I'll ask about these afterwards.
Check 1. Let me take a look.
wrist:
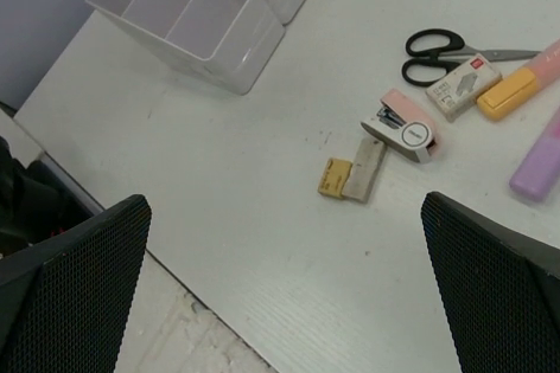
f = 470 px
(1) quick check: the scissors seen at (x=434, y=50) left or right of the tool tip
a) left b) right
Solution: b
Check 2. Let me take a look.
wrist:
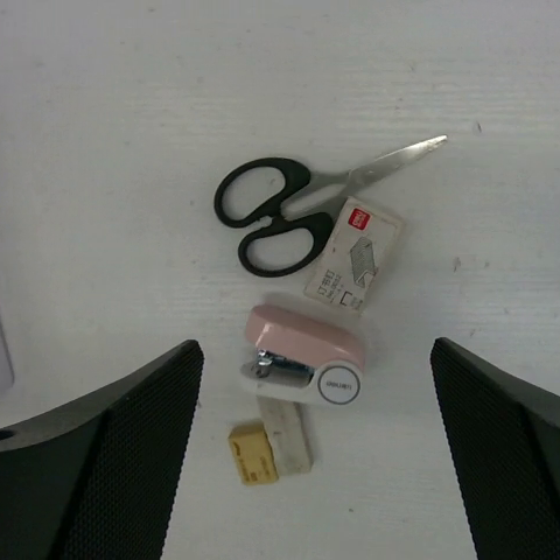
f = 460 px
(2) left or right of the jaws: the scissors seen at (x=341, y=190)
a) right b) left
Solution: a
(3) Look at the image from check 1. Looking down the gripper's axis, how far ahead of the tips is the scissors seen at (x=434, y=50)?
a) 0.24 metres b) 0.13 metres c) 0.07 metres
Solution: a
